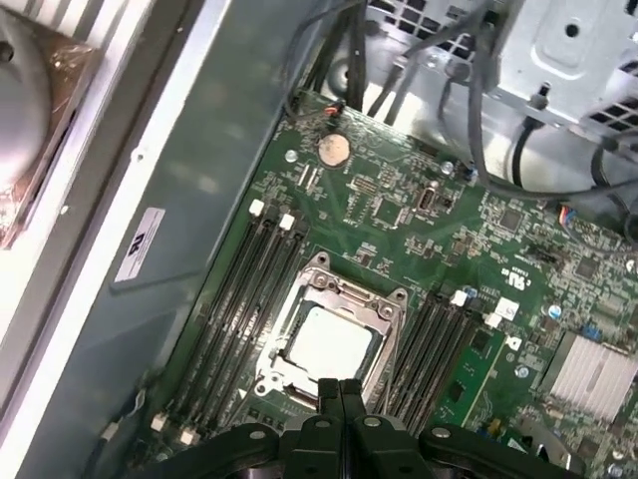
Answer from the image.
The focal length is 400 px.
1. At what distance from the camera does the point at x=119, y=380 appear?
around 0.200 meters
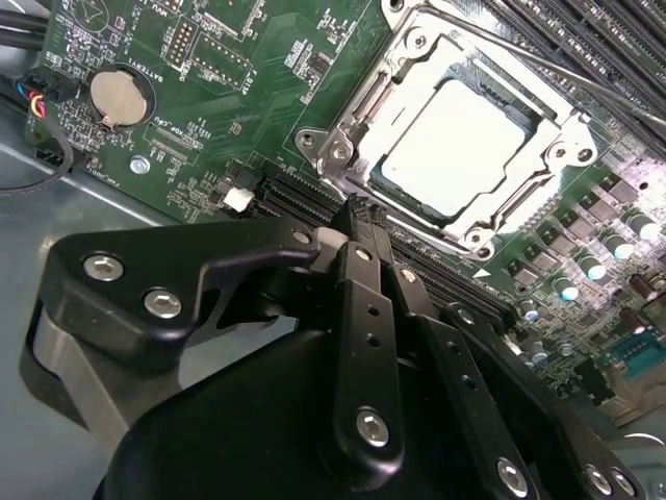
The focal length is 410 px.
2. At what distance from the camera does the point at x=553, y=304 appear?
around 0.204 meters
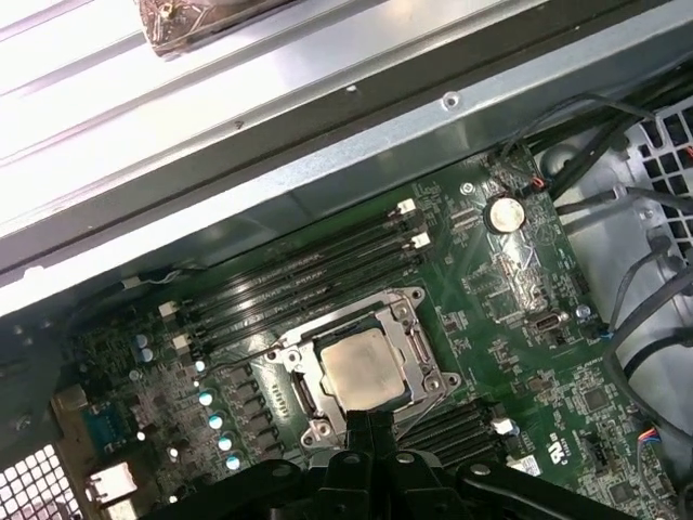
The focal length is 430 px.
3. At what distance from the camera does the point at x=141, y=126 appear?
around 0.285 meters
